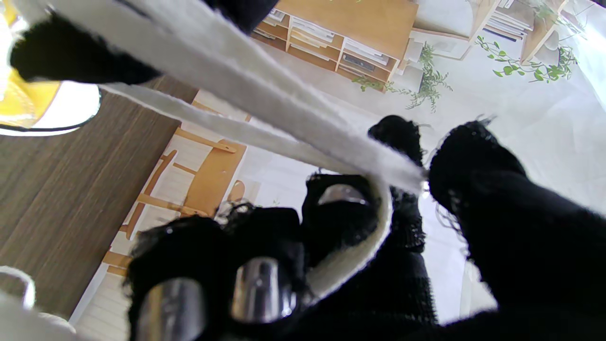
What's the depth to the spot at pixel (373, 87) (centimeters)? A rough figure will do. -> 59 centimeters.
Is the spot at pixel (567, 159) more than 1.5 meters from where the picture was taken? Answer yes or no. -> No.
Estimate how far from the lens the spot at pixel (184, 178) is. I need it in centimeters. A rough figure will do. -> 40 centimeters.
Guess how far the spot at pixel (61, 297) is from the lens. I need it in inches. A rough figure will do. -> 12 inches.
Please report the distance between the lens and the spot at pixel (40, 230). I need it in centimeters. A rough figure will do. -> 25 centimeters.
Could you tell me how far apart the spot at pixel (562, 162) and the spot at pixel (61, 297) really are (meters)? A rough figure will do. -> 0.95 meters.
